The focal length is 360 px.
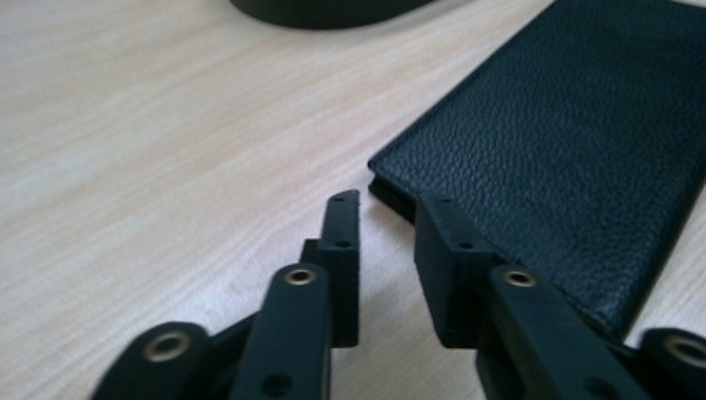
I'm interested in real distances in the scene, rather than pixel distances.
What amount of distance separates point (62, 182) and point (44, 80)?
80 millimetres

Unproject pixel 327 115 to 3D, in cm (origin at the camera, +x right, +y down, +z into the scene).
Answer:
(-1.2, -4.0, 17.2)

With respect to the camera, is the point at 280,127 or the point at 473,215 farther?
the point at 280,127

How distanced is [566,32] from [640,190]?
99 millimetres

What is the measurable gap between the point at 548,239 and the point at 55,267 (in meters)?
0.176

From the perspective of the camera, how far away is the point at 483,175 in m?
0.137

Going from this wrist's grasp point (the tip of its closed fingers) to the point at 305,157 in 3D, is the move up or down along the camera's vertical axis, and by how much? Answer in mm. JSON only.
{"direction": "up", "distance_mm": 26}

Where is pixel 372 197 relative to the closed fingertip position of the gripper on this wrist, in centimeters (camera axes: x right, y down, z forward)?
(-0.2, -0.9, 3.3)

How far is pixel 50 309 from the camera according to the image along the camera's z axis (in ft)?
0.403

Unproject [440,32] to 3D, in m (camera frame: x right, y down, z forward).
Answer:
(0.050, -0.097, 0.208)

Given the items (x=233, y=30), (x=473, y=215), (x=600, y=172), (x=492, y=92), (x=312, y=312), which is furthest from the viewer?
(x=233, y=30)

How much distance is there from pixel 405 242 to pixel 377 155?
0.036 meters

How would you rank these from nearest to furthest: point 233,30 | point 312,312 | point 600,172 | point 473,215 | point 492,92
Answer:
1. point 312,312
2. point 473,215
3. point 600,172
4. point 492,92
5. point 233,30

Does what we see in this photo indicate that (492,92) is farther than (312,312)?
Yes

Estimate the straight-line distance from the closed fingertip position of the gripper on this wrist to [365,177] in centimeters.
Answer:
4.2

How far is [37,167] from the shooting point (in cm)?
15.9

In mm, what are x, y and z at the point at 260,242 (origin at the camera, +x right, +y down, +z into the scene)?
(-35, 16, 135)

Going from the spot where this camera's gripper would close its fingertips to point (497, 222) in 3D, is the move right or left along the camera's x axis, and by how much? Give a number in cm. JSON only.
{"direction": "right", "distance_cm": 3.6}

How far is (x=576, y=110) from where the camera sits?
154mm

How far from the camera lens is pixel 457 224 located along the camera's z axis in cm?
8.4

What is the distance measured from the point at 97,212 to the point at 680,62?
0.266 metres

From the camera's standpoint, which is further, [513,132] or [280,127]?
[280,127]

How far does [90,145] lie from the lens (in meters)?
0.165

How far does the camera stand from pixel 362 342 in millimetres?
115

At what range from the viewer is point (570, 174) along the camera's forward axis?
13.6 cm

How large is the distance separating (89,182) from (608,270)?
0.657 feet

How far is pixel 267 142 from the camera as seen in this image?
164mm
